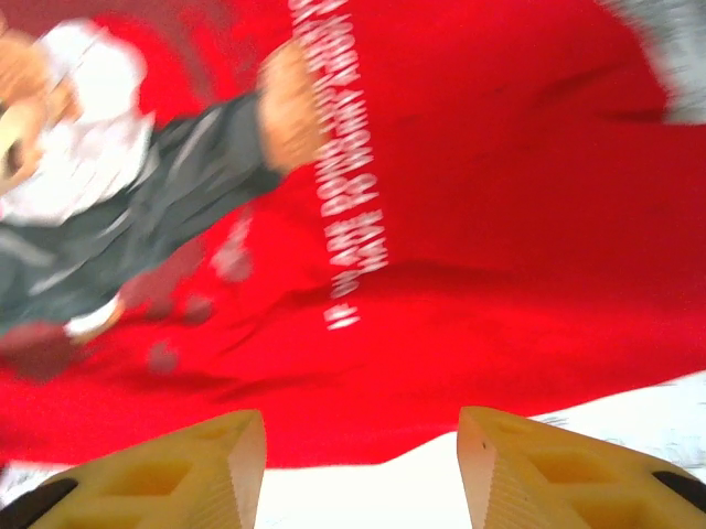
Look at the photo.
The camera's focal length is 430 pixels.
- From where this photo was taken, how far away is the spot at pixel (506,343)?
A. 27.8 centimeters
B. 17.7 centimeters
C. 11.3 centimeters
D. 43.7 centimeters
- B
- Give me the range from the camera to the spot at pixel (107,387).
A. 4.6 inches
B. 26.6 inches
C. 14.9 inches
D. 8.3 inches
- D
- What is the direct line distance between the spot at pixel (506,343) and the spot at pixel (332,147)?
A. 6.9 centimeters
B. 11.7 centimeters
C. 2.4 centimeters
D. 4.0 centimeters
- B
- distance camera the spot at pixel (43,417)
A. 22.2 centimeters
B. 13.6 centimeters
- A
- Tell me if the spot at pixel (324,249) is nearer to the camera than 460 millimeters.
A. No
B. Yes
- B
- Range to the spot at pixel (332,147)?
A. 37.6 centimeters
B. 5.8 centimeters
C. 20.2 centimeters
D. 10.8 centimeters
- C
